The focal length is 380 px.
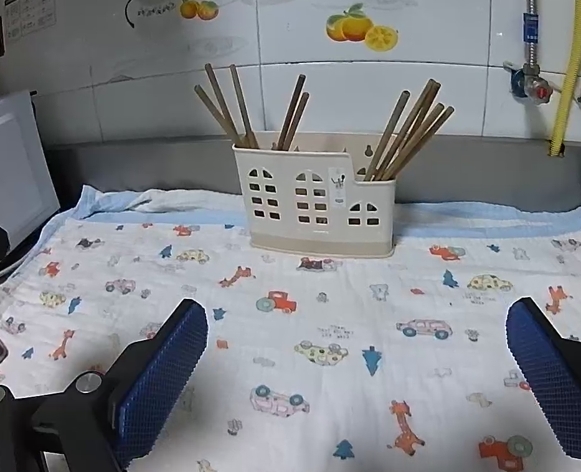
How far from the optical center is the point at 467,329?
35.5 cm

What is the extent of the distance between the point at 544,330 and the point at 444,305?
1.070 ft

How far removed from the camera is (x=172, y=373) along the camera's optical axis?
0.303 ft

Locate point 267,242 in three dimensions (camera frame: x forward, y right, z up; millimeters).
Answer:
(515, -31, -9)

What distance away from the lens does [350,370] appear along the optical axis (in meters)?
0.338

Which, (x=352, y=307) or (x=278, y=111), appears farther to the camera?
(x=278, y=111)

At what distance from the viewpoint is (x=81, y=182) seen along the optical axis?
681mm

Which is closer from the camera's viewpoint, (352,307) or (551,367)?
(551,367)

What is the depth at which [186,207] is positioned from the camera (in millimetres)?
612

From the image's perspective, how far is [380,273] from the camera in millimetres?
448

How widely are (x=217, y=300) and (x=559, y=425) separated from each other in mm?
403

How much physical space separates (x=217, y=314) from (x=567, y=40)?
59.8 centimetres

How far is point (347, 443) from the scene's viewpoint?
10.82 inches

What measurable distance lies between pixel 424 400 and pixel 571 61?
0.488 m

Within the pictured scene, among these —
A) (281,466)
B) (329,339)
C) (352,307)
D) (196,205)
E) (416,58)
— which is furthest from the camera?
(196,205)

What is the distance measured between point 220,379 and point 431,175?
0.403 meters

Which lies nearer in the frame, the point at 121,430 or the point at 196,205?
the point at 121,430

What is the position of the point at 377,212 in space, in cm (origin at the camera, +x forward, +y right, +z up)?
(44.4, 10.2, 2.8)

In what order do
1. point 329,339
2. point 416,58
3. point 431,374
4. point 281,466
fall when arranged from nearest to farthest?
point 281,466, point 431,374, point 329,339, point 416,58

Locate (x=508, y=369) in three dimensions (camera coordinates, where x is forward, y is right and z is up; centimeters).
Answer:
(30.1, 19.7, -13.1)

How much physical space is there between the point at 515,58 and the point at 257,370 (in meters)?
0.520

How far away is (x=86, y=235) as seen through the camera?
586 millimetres

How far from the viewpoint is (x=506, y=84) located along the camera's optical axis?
456mm
